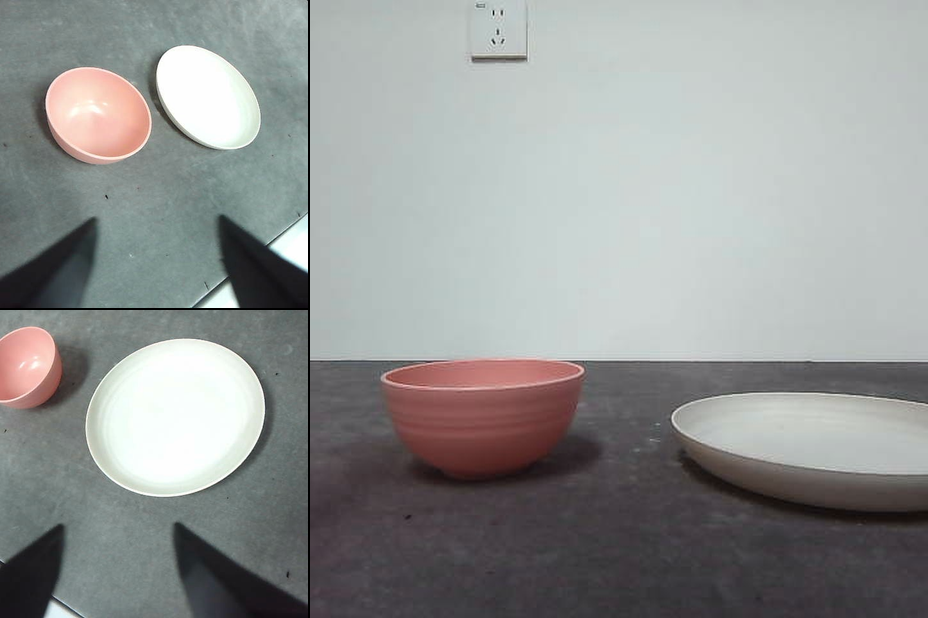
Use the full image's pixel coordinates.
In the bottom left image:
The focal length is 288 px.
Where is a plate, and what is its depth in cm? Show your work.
Location: (175, 416)
Endpoints: (89, 452), (260, 383)
Span in the image = sqrt((260 - 89)^2 + (452 - 383)^2) = 184 px
Real span: about 20.2 cm
Distance = focal length * real span / span in the image = 288 * 20.2 / 184 = 31.6 cm
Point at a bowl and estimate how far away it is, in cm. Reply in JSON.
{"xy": [20, 368], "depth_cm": 44.7}
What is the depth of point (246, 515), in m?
0.291
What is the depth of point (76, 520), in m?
0.347
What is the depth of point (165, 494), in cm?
30.3
